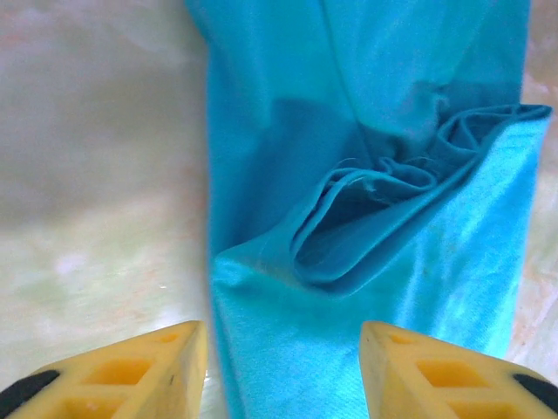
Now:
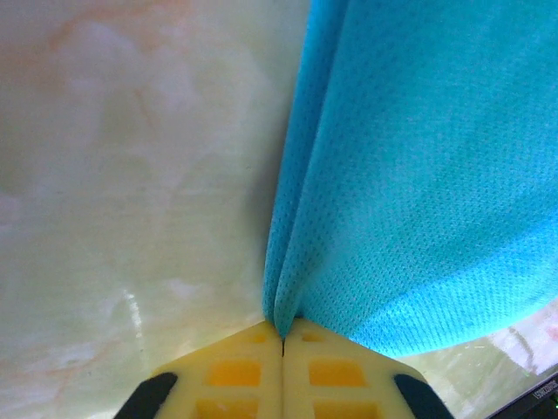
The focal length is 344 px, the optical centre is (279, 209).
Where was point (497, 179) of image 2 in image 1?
out of view
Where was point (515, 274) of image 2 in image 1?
out of view
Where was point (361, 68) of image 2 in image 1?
out of view
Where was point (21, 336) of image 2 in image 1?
out of view
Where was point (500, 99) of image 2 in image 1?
out of view
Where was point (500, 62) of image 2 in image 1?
out of view
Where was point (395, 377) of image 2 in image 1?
on the gripper
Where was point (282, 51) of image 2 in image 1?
out of view
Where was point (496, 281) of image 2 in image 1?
out of view
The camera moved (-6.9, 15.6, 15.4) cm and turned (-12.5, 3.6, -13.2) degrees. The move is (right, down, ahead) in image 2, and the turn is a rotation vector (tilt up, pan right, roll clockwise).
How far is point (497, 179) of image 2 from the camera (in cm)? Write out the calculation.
Match in image 1: out of view, so can't triangulate
Depth ≈ 10.6 cm
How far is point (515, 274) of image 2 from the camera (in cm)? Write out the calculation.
Match in image 1: out of view, so can't triangulate
Depth ≈ 13.3 cm
